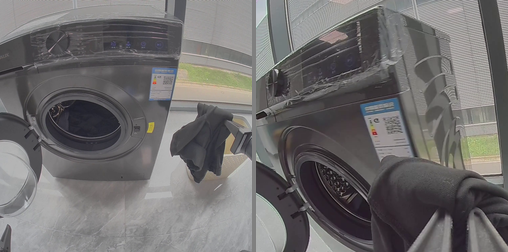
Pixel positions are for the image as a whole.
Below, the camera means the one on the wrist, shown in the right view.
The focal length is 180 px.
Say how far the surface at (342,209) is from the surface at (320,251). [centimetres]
~54.1cm
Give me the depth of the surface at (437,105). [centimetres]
~35.6cm
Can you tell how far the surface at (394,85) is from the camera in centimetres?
~24.0cm
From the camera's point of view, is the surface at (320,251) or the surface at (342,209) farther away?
the surface at (320,251)
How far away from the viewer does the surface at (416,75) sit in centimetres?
~28.0cm
